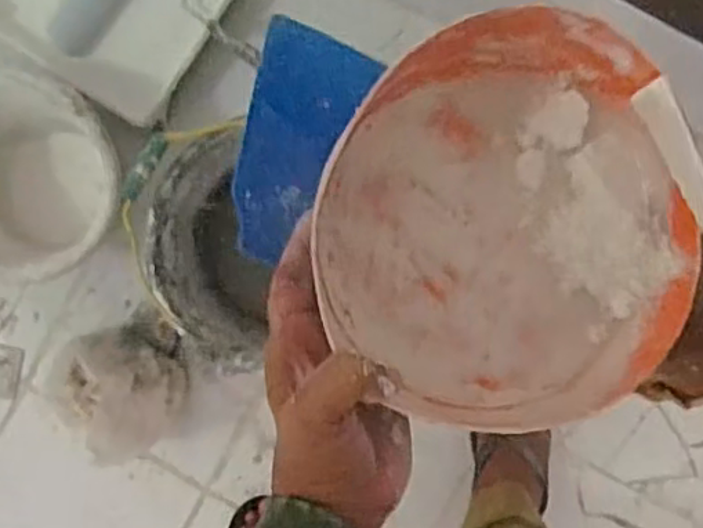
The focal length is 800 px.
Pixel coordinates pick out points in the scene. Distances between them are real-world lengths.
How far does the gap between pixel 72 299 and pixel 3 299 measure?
9.6 cm

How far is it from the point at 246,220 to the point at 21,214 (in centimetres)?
70.4

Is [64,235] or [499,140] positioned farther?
[64,235]

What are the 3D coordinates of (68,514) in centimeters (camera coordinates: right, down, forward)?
(-40.4, 35.7, 112.6)

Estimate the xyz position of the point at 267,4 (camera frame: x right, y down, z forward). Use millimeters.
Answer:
(-109, -331, 1025)

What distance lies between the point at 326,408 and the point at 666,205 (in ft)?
0.748

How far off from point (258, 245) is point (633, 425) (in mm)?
804

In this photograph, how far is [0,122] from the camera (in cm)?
96.3

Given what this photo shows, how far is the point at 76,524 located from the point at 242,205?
2.853 feet

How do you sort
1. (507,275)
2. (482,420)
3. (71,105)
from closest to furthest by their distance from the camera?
(482,420)
(507,275)
(71,105)

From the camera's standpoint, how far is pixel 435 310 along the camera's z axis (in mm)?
432

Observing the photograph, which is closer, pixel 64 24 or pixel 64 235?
pixel 64 24

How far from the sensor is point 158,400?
3.348ft

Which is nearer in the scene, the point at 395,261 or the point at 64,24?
the point at 395,261

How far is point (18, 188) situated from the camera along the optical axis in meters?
1.012

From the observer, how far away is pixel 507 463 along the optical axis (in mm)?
1015

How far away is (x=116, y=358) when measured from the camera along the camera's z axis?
1.018 meters

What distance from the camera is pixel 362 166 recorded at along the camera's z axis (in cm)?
43.1

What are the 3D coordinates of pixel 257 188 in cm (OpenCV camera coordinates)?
(-5.1, -4.0, 42.9)

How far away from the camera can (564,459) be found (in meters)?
1.075

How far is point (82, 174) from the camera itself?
104.0 cm

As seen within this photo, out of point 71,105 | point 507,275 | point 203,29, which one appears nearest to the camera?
point 507,275

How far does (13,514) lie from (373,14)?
2.792ft
